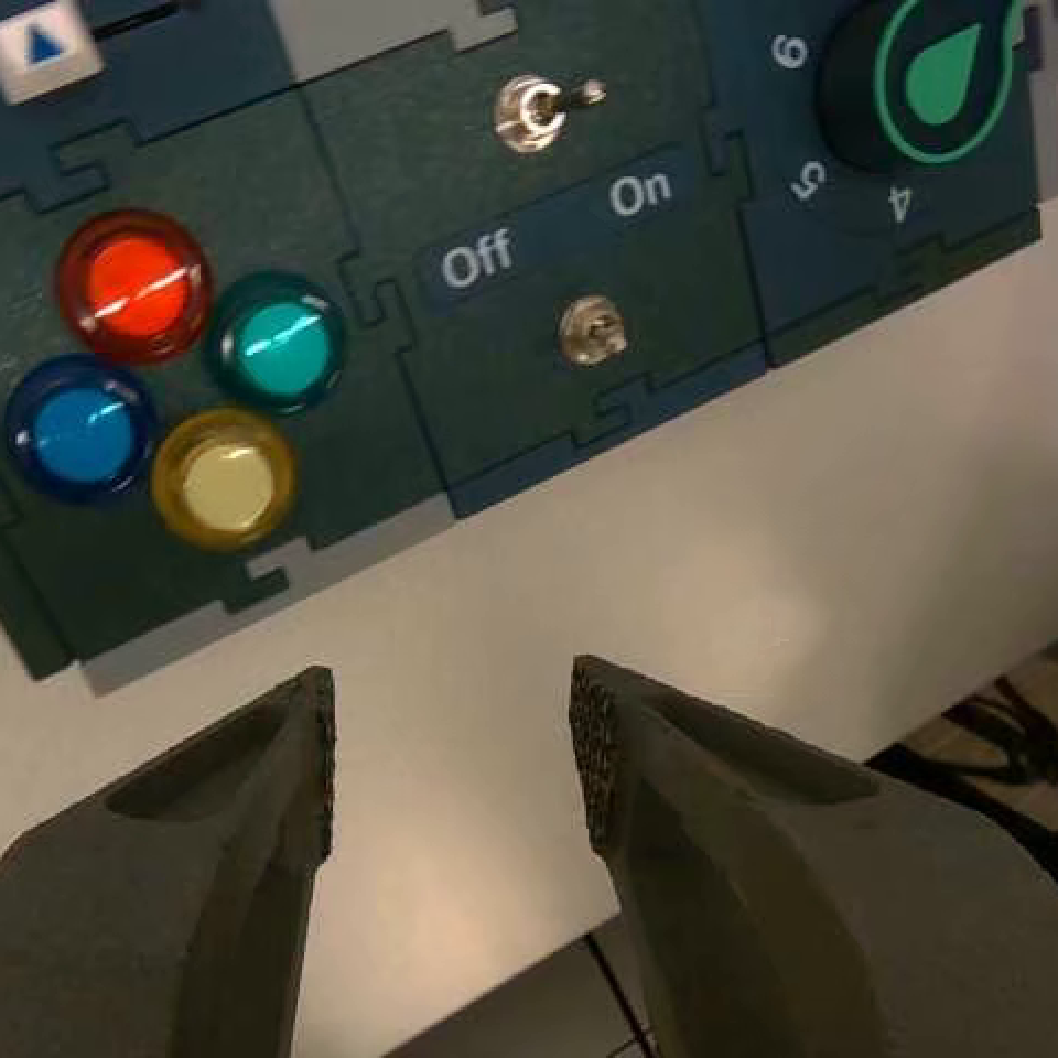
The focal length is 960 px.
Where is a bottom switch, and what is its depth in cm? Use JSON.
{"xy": [594, 331], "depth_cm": 24.1}
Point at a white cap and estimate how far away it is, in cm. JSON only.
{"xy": [42, 45], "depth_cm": 17.7}
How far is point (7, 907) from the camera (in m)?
0.073
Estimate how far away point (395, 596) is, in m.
0.342
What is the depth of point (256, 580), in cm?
23.6
